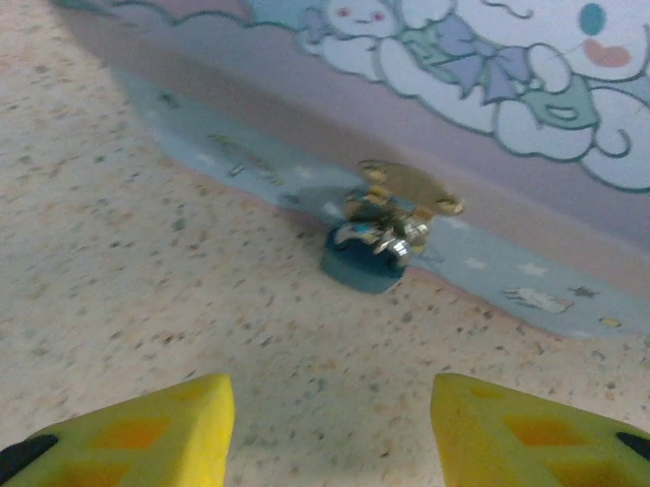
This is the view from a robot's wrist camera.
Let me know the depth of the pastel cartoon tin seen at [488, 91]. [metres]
approximately 0.073 metres

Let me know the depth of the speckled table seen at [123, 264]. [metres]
approximately 0.134 metres

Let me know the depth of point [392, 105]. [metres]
approximately 0.071 metres

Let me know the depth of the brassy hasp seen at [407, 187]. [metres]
approximately 0.080 metres

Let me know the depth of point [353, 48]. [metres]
approximately 0.073 metres

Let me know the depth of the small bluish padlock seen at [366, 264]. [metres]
approximately 0.112 metres

